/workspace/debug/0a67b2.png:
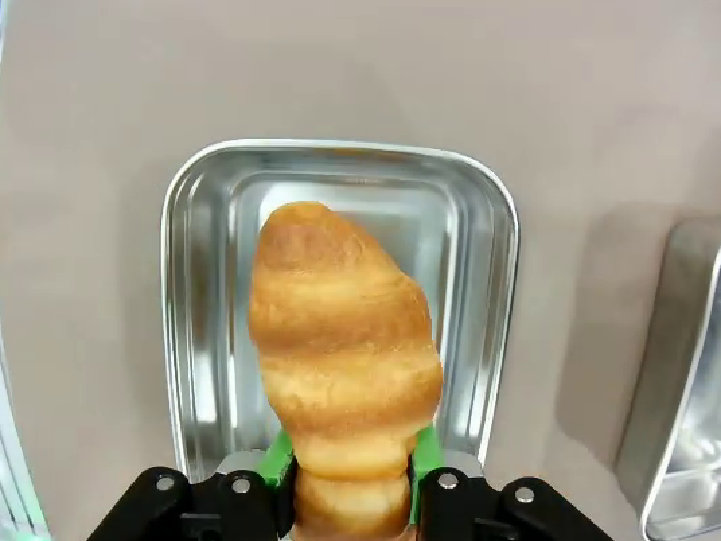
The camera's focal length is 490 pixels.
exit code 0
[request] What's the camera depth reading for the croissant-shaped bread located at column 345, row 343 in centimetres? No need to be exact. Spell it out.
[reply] eleven centimetres
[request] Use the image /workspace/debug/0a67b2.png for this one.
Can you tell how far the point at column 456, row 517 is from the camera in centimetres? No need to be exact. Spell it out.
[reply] nine centimetres
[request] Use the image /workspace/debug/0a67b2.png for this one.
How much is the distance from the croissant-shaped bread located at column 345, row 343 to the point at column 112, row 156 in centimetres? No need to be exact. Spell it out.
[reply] seventeen centimetres
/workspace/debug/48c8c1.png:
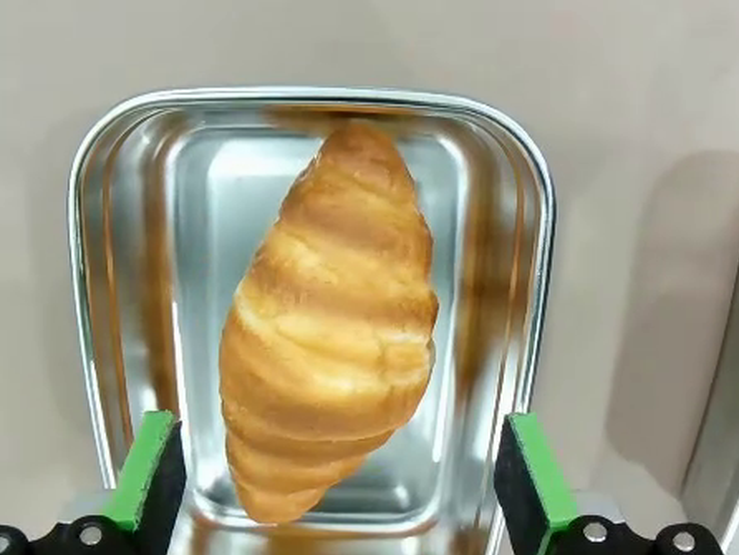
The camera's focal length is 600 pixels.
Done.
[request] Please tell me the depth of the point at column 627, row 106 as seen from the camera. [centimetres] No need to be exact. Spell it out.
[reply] nineteen centimetres
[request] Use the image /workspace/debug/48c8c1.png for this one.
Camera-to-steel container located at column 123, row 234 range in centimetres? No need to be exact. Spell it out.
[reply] seventeen centimetres
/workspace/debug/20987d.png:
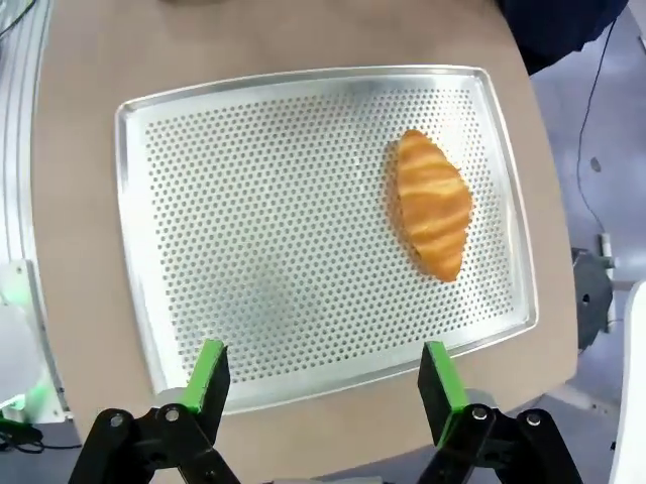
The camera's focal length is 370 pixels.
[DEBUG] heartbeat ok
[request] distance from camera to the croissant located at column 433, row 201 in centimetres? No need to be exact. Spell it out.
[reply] thirty centimetres
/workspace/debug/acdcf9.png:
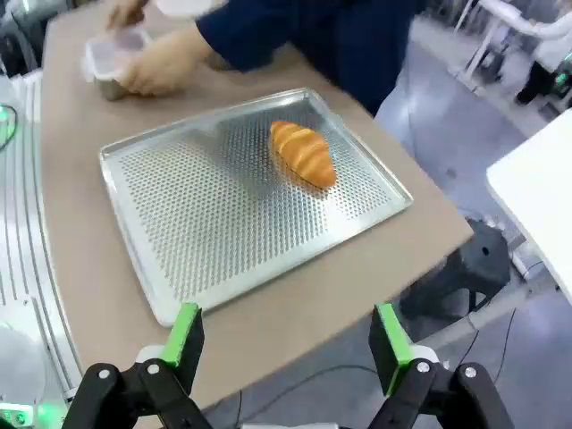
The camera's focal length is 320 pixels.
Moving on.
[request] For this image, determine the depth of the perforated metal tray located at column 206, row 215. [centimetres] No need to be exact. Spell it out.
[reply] forty-two centimetres
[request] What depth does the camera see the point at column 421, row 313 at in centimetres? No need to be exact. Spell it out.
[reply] one hundred thirty centimetres
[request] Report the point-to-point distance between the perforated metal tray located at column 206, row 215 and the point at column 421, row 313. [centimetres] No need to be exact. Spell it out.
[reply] one hundred twenty centimetres
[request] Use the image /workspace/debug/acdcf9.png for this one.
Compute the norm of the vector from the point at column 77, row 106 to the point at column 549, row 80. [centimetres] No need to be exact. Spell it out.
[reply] three hundred seventy-eight centimetres
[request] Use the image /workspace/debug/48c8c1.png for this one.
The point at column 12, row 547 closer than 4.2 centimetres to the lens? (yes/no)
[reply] no
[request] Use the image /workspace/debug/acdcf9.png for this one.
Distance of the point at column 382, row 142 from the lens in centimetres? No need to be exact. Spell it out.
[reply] fifty-six centimetres
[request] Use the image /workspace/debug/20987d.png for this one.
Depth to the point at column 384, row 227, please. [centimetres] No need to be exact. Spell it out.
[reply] thirty-four centimetres
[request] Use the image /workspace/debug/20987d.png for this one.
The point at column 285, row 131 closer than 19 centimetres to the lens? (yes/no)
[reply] no
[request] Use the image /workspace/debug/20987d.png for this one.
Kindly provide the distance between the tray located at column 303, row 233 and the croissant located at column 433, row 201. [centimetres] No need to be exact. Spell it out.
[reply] twelve centimetres
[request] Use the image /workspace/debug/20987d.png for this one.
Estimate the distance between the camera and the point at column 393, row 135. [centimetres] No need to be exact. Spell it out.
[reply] thirty-five centimetres
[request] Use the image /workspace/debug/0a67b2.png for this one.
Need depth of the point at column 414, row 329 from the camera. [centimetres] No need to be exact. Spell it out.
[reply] eleven centimetres
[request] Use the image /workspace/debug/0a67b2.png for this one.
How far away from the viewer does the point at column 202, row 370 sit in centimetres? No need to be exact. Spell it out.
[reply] twenty centimetres
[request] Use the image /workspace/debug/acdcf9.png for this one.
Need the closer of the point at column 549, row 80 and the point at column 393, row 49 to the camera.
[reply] the point at column 393, row 49
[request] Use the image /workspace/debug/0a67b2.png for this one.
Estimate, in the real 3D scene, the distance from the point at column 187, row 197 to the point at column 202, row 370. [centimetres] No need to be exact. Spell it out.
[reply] eight centimetres
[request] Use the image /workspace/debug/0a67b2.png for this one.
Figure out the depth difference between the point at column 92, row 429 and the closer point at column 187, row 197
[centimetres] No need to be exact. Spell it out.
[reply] seven centimetres
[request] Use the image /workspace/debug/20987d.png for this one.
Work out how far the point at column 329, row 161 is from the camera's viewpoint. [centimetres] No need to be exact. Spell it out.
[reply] thirty-four centimetres
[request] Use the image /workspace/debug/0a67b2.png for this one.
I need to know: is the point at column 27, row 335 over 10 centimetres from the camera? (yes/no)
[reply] yes
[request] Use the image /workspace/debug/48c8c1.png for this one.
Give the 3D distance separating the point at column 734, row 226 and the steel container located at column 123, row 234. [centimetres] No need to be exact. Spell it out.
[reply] twenty-two centimetres
